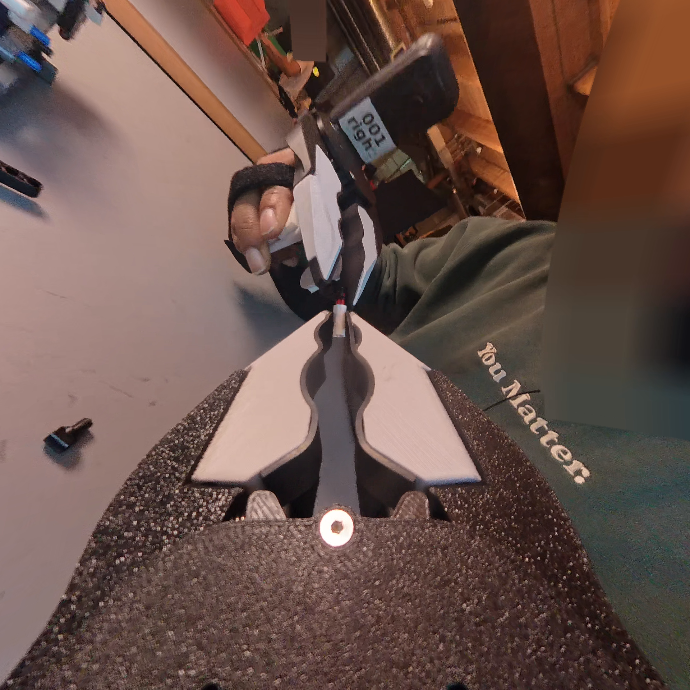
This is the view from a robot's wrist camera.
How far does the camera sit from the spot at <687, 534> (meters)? approximately 0.173 meters
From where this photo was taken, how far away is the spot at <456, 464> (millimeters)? approximately 68 millimeters
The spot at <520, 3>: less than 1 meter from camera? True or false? false
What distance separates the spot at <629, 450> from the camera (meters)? approximately 0.202 meters
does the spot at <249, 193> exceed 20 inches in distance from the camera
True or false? false
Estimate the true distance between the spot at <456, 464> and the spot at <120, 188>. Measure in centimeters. approximately 30.3 centimeters
